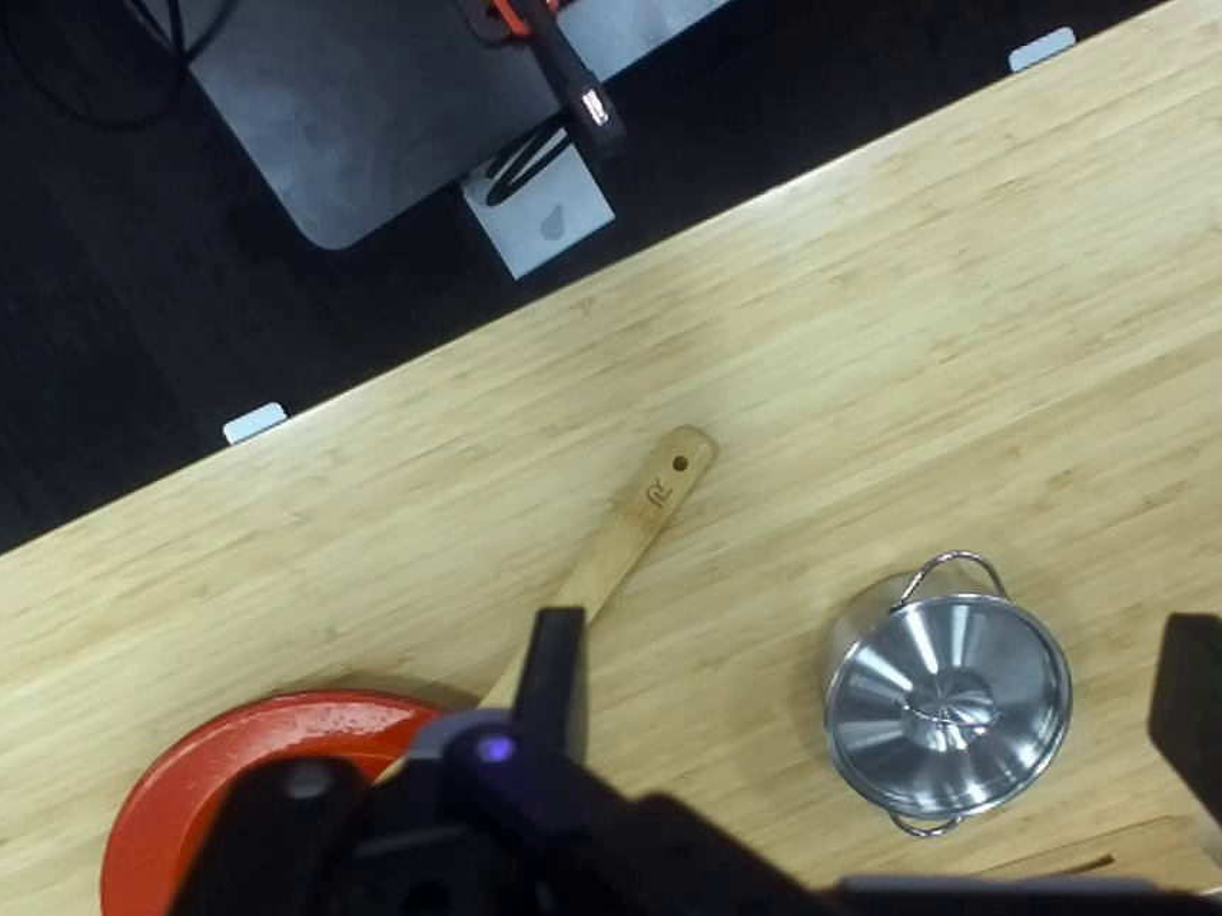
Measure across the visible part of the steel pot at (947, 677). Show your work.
Physical span ≈ 12.0 cm
Opposite edges: (840, 773), (1033, 618)
Span in the image = √((1033 - 840)² + (773 - 618)²) = 248 px
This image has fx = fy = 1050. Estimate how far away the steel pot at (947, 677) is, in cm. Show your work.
Distance = focal length × physical span / span in the image = 1050 × 12.0 / 248 = 50.8 cm
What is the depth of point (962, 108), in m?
0.48
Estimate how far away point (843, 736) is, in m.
0.51
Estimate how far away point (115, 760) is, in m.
0.55
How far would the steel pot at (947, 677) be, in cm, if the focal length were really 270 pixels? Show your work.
Distance = focal length × physical span / span in the image = 270 × 12.0 / 248 = 13.1 cm
